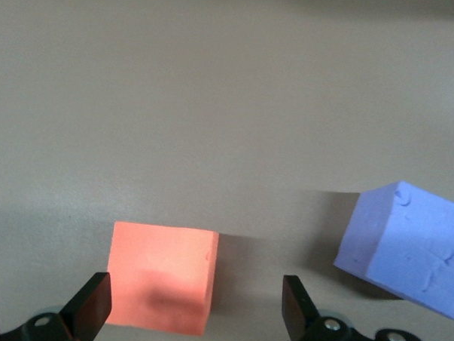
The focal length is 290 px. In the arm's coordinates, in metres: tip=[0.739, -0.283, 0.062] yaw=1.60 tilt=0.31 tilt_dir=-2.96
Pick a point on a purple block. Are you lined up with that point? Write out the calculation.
Purple block: pixel (401, 248)
Going straight down, the gripper lands at: (199, 286)
Gap right in the image ≈ 0.118 m
Gap up in the image ≈ 0.021 m
Image right, in the arm's axes = (cos(yaw), sin(yaw)) = (cos(1.60), sin(1.60)) = (-0.029, 1.000)
Image up, in the arm's axes = (-sin(yaw), cos(yaw)) = (-1.000, -0.029)
Move = gap right * image right + gap up * image up = 0.118 * (-0.029, 1.000) + 0.021 * (-1.000, -0.029) = (-0.024, 0.117) m
Target = tip + move = (0.739, -0.283) + (-0.024, 0.117) = (0.715, -0.166) m
Distance to move = sqrt((-0.024)^2 + 0.117^2) = 0.119 m
Lined up (within 0.02 m)? 0.119 >= 0.02, so no
